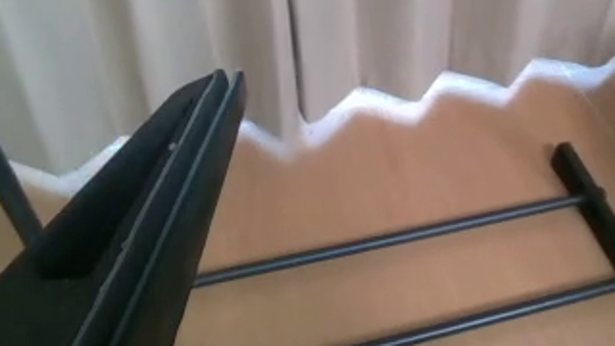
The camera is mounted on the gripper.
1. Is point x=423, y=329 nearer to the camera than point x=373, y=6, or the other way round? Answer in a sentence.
Pretty sure it's point x=423, y=329.
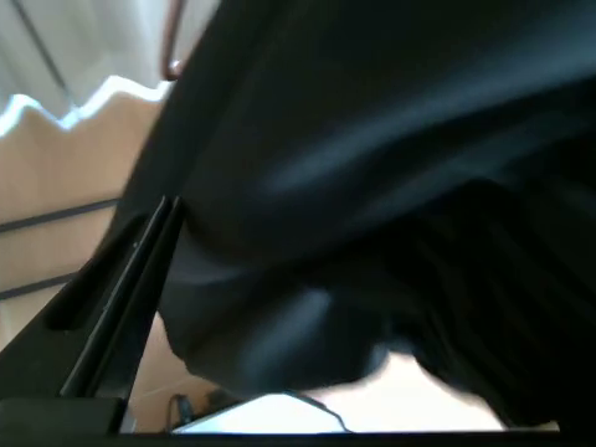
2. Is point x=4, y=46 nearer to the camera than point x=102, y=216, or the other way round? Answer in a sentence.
Pretty sure it's point x=4, y=46.
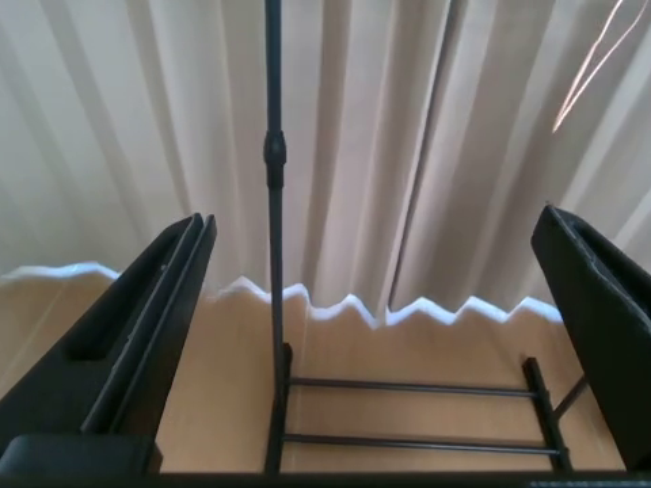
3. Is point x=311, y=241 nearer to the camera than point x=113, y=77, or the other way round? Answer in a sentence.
Pretty sure it's point x=113, y=77.
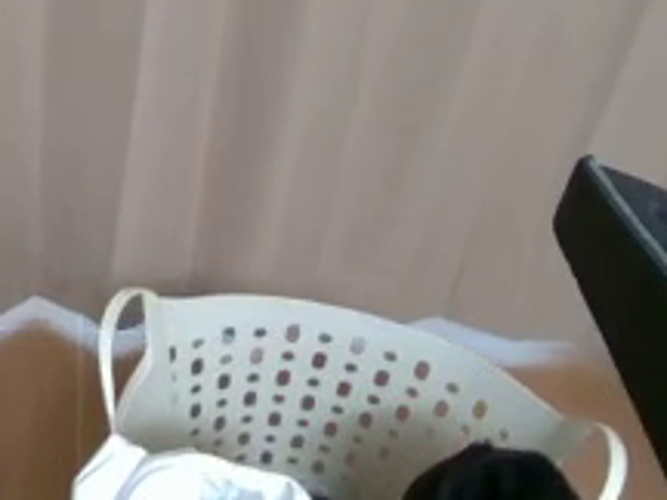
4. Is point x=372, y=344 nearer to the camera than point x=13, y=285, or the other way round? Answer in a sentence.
Pretty sure it's point x=372, y=344.
